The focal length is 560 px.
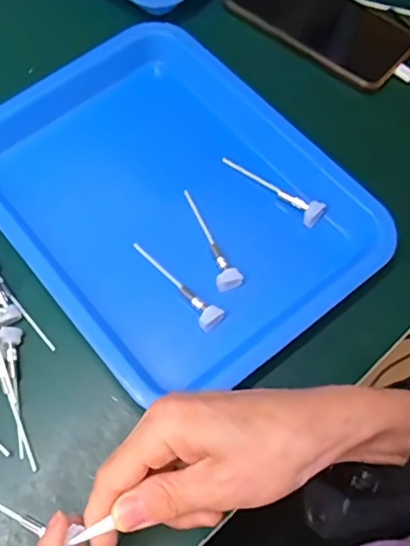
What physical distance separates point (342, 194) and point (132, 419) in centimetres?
22.3

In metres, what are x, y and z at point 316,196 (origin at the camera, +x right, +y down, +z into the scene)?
(0.081, -0.057, 0.442)

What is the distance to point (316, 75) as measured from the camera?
20.12 inches

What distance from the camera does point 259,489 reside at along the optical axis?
25.1 centimetres

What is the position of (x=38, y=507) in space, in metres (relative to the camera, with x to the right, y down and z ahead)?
(-0.108, 0.150, 0.337)

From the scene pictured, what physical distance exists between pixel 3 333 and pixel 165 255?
0.523ft

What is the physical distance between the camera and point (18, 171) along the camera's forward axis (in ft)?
1.47

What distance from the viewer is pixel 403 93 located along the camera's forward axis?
1.669ft

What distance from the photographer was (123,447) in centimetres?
26.3

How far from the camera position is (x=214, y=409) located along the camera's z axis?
261 millimetres

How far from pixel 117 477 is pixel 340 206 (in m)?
0.27

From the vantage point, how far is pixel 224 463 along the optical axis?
0.25 meters

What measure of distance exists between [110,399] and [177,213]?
7.18 inches

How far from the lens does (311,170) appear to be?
43.7cm

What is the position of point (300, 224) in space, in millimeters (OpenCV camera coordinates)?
(70, -37, 446)

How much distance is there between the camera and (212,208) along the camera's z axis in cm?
47.6
